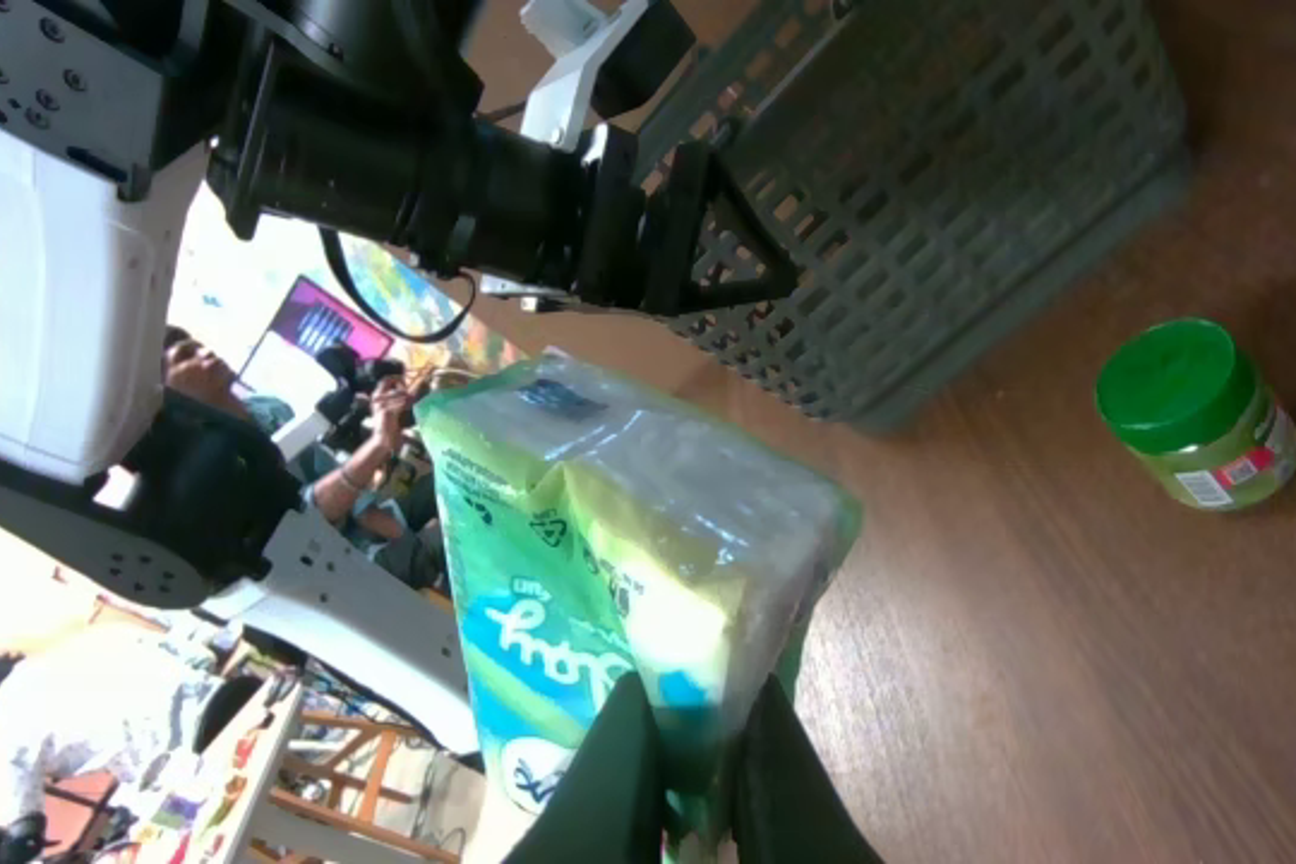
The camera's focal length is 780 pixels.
What's the physical length of the green-lidded jar, in inches? -> 3.9 in.
Find the distance between the green-lidded jar and the camera. I need it in inches. -> 14.1 in.
From where this photo was taken, how far away is the grey basket, in inches? -> 19.8 in.
